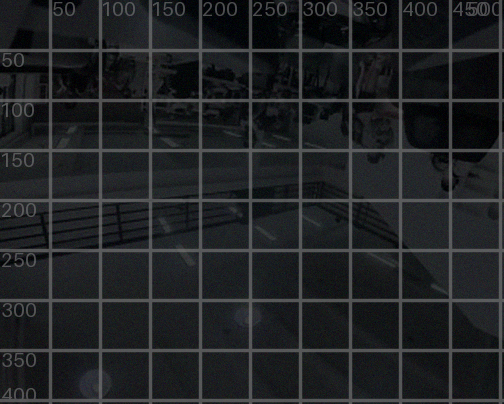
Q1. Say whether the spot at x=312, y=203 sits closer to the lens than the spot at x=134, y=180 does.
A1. No.

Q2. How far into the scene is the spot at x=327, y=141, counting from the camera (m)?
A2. 6.33 metres.

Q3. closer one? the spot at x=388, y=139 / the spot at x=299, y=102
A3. The spot at x=388, y=139.

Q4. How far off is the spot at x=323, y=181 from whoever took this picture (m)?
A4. 6.32 metres.

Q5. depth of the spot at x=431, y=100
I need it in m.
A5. 0.66 metres.

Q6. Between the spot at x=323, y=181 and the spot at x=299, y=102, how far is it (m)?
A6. 2.25 metres.

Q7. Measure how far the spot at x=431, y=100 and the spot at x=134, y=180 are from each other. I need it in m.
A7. 4.38 metres.

